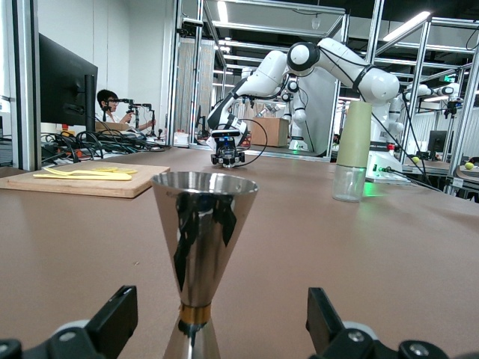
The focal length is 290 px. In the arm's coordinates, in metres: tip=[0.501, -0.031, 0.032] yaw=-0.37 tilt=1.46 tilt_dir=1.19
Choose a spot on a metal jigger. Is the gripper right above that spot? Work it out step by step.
Metal jigger: pixel (203, 207)
Spot straight below the gripper: (223, 292)
Offset right in the picture: about -0.008 m
Offset up in the picture: about -0.042 m, ignoring height (the point only appears above the landing spot because of the viewpoint)
Picture right, in the arm's axes = (cos(yaw), sin(yaw)) = (cos(-0.37), sin(-0.37)) = (0.932, -0.362)
Picture up, in the arm's axes = (-sin(yaw), cos(yaw)) = (0.362, 0.932)
Move = offset right * picture right + offset up * picture up = -0.008 * (0.932, -0.362) + (-0.042) * (0.362, 0.932) = (-0.023, -0.036) m
Goal = tip + move = (0.501, -0.031) + (-0.023, -0.036) = (0.478, -0.067) m
Length of the move = sqrt((-0.023)^2 + (-0.036)^2) = 0.043 m
Lined up (within 0.02 m)? 0.043 >= 0.02, so no
